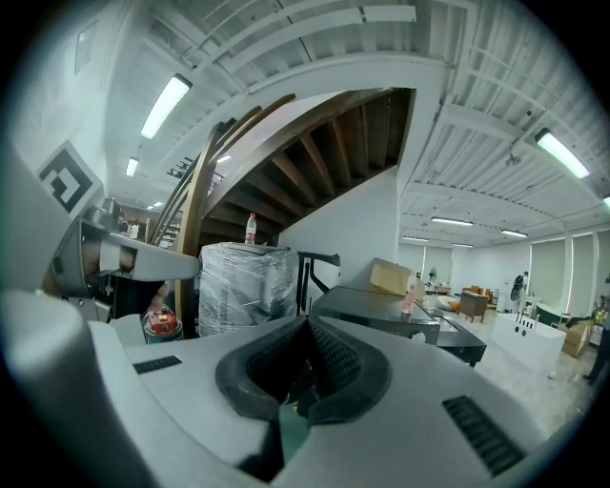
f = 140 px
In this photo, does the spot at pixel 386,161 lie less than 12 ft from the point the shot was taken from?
Yes

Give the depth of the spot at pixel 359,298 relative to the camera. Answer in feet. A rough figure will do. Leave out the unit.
3

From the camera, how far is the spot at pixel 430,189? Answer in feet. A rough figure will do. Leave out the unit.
7

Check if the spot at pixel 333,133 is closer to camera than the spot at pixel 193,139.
Yes

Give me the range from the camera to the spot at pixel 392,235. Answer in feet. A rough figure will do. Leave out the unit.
6

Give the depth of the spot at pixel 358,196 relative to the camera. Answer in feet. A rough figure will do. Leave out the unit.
6

